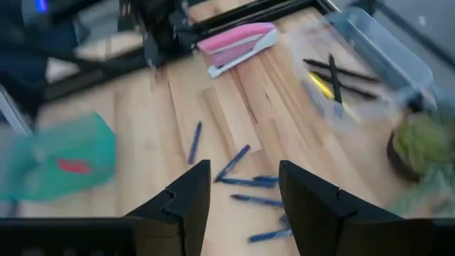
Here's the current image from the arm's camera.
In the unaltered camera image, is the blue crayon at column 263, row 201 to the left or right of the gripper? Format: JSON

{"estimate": "right"}

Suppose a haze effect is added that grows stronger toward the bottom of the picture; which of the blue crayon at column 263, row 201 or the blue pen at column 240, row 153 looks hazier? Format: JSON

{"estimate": "the blue crayon"}

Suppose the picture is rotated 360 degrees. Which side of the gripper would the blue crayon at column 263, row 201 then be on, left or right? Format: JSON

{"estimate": "right"}

